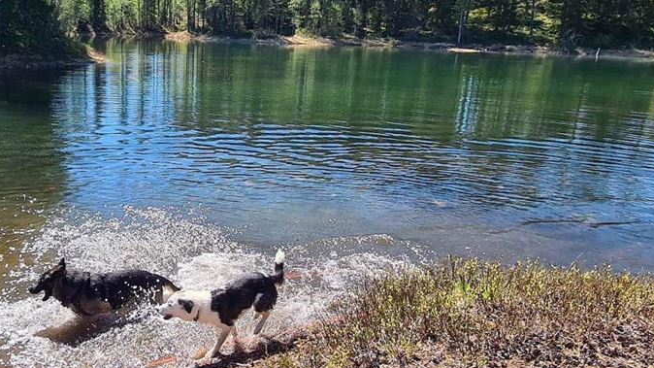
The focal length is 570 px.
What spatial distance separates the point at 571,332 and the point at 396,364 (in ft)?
6.45

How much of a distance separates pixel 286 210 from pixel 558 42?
8307cm

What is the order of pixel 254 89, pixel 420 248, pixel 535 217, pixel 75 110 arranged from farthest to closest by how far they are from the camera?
pixel 254 89
pixel 75 110
pixel 535 217
pixel 420 248

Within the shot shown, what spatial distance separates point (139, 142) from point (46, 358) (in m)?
14.2

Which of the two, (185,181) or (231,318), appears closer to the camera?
(231,318)

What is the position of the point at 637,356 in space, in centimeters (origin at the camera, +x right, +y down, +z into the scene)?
(298, 172, 658)

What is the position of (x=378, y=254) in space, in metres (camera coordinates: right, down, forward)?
(0.87, 1.36, 11.56)

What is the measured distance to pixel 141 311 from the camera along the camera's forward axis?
8.41 metres

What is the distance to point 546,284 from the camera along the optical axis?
322 inches

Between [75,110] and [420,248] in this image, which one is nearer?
[420,248]

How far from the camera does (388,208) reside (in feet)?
47.3

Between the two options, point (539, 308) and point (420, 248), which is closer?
point (539, 308)

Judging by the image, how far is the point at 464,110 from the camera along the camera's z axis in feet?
104

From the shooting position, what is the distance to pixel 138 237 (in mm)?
11395

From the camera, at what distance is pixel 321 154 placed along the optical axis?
19.8 m

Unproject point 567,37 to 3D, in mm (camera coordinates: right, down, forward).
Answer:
(31747, -20416, 87878)

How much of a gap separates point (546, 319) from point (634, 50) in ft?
285

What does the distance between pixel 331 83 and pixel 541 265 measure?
32.1 meters

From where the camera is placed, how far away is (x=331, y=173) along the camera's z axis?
56.9ft

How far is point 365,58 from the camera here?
69.8m

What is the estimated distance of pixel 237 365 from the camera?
7165 mm

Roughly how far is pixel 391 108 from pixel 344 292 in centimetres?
2249

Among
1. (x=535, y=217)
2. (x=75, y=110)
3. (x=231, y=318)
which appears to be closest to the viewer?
(x=231, y=318)
